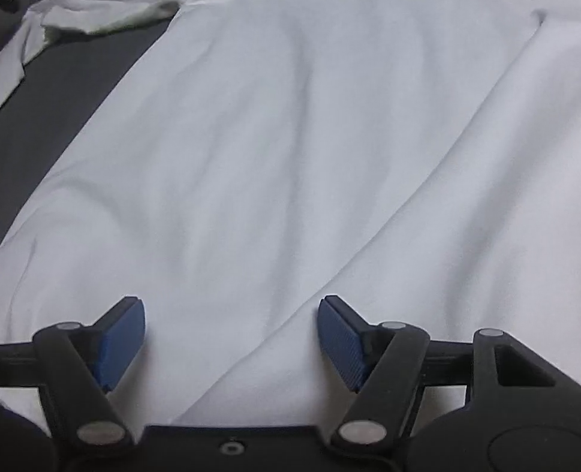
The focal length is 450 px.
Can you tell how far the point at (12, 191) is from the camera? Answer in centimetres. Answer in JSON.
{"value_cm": 24.2}
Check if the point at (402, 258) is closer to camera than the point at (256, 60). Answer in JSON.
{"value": true}
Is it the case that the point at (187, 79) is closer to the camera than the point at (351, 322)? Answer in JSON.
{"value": false}
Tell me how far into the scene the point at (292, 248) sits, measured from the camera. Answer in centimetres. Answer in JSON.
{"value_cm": 17.1}
